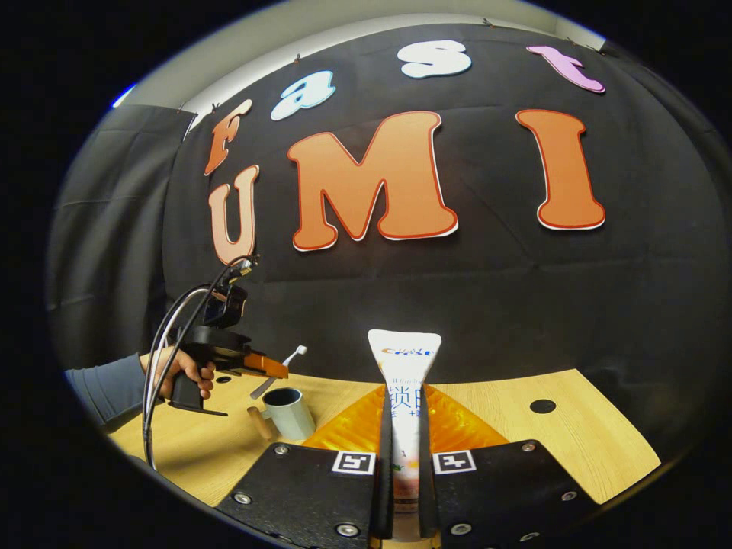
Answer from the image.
### The light cup at (290,412): more than 24 centimetres from the lens or not? Return JSON.
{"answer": true}

### The toothpaste at (404,381) and the surface at (403,307): which one is nearer to the camera? Return JSON.
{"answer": "toothpaste at (404,381)"}

### How far apart, point to point, are the toothpaste at (404,381) and the light cup at (290,412) in cm? Return JSON.
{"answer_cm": 31.0}

### How far into the scene is the surface at (486,415), counting from the camera in cm? Return JSON.
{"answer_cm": 33.3}

### How far away does the surface at (306,268) sit from the point where this was shot in cm? Return JSON.
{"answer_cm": 53.5}

